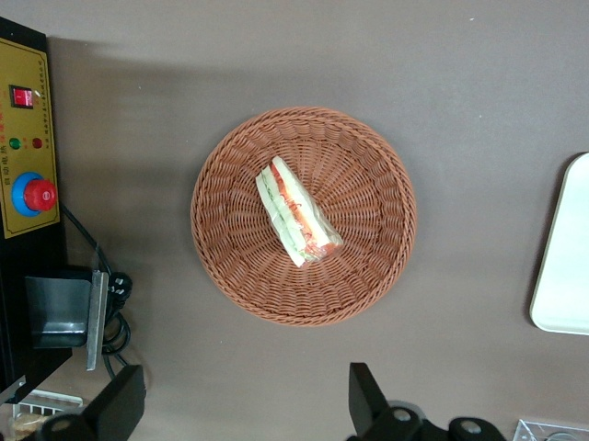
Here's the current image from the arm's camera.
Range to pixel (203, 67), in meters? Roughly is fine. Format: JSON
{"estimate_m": 0.48}

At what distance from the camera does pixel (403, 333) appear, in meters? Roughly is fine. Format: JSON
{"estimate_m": 0.55}

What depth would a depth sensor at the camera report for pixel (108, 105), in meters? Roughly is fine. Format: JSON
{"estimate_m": 0.50}

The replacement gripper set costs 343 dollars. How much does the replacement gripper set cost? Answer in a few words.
343 dollars

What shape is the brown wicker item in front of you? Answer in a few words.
Round

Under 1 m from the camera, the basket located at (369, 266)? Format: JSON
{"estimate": true}

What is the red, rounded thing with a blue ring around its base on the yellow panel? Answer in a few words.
A red push button

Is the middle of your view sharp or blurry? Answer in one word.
Sharp

